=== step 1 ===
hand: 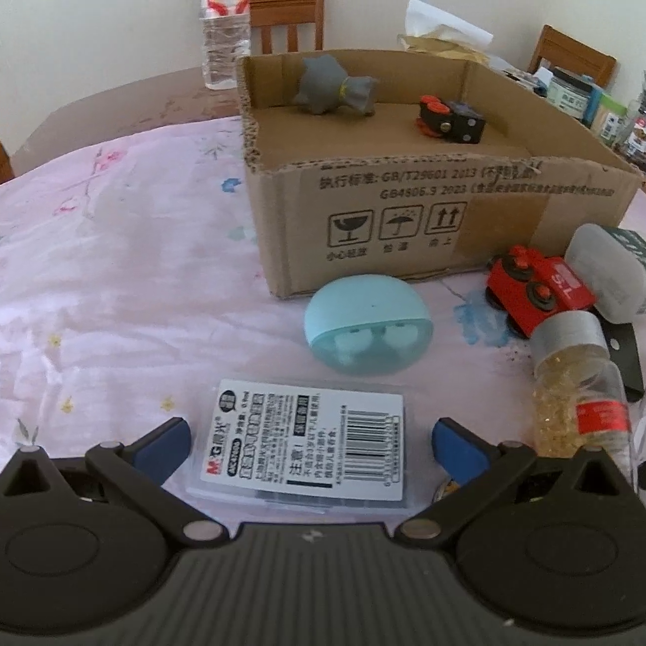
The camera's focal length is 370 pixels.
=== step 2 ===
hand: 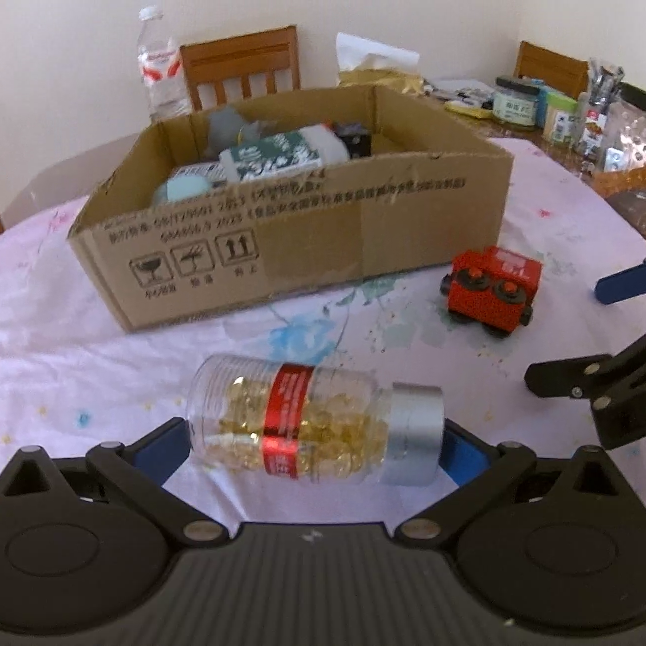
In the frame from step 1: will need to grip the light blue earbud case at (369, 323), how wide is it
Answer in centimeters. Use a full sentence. A gripper closing on the light blue earbud case at (369, 323) needs an opening of about 5.8 centimetres.
